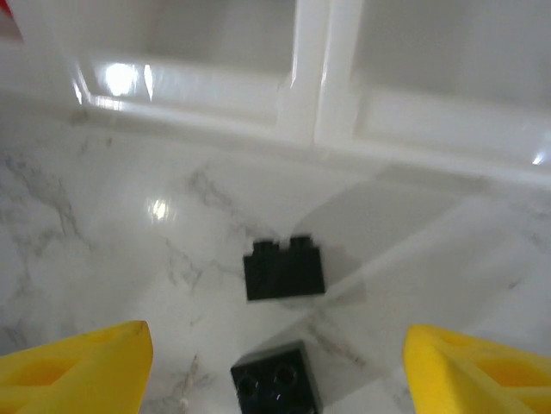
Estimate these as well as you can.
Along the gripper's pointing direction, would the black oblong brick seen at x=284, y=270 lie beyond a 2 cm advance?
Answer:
yes
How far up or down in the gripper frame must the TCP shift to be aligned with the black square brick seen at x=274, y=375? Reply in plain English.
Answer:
From the hand camera's perspective, the black square brick seen at x=274, y=375 is offset from the gripper centerline by 4.7 cm down.
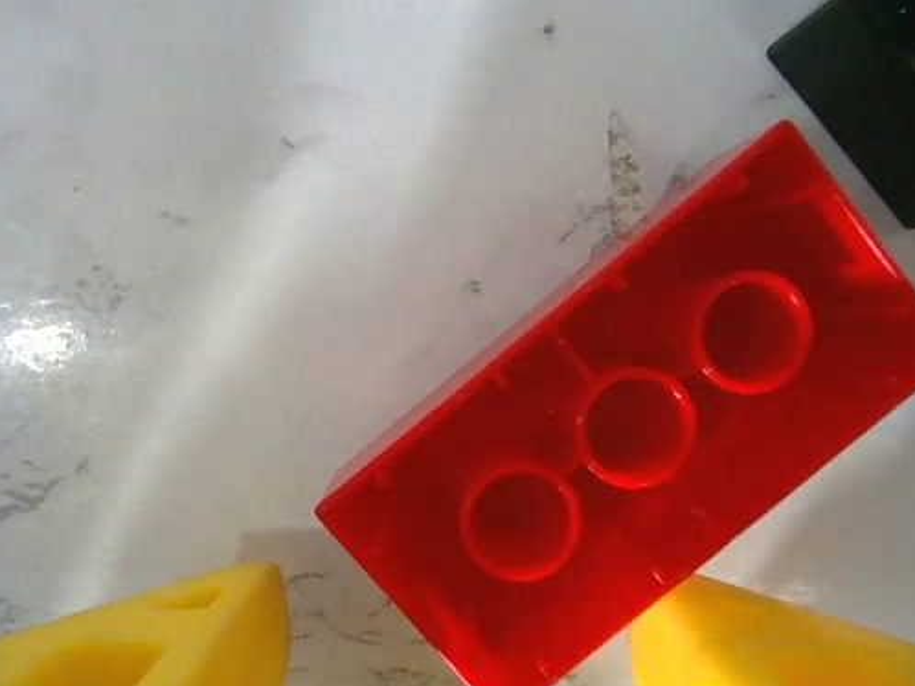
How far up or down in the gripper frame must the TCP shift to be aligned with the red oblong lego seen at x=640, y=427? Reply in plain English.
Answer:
From the hand camera's perspective, the red oblong lego seen at x=640, y=427 is offset from the gripper centerline by 3.0 cm up.
